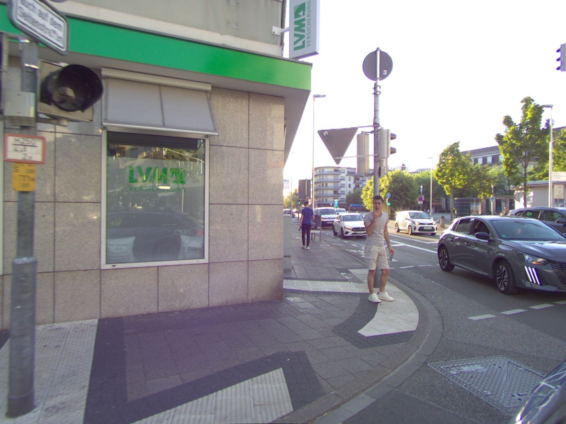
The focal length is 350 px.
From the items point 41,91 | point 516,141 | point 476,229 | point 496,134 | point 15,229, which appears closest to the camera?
point 41,91

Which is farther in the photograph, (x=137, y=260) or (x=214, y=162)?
(x=214, y=162)

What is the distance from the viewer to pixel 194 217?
5217 mm

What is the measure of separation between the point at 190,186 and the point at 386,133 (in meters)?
3.89

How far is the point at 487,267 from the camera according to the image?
7490 millimetres

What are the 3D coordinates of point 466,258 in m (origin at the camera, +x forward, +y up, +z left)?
(8.40, -1.04, -4.28)

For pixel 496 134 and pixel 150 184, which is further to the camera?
pixel 496 134

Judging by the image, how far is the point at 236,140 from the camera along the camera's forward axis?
17.9 ft

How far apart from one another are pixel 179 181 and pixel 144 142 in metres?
4.99

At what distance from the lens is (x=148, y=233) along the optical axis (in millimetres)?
4913

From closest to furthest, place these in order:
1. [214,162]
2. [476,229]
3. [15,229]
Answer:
[15,229]
[214,162]
[476,229]

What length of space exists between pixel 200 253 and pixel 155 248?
2.21ft

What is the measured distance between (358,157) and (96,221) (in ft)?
16.6

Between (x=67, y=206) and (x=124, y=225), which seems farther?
(x=124, y=225)

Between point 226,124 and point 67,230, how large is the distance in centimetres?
265

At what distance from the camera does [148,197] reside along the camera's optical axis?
493cm

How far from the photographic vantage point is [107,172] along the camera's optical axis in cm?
464

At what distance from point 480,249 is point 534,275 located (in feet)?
4.70

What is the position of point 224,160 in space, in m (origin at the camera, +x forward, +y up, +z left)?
(5.37, 0.76, 0.91)

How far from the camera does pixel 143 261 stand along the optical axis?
4888 millimetres

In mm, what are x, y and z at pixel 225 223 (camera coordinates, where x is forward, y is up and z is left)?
(5393, -165, 889)

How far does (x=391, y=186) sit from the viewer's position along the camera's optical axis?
5377 cm

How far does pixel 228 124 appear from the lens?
17.8 feet
